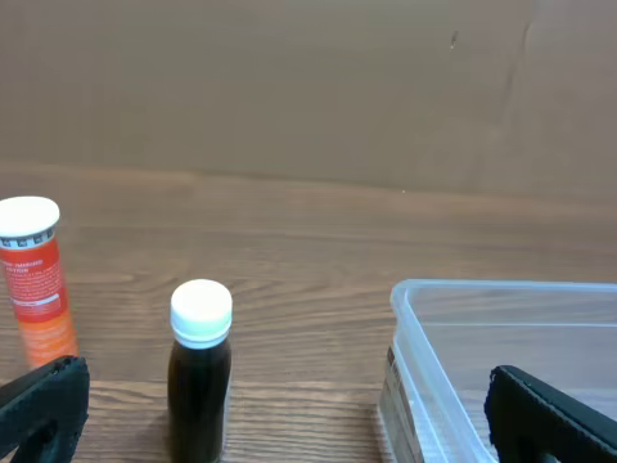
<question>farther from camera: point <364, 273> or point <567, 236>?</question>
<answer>point <567, 236></answer>
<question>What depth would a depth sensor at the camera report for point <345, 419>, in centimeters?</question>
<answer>28.2</answer>
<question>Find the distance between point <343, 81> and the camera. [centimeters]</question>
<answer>57.1</answer>
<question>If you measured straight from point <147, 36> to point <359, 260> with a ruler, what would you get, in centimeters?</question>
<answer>38.0</answer>
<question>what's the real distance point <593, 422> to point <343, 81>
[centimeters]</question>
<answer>55.3</answer>
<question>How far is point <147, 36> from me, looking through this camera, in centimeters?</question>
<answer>51.1</answer>
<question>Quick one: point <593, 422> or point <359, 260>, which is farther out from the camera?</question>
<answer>point <359, 260></answer>
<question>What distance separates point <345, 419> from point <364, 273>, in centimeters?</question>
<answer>17.9</answer>
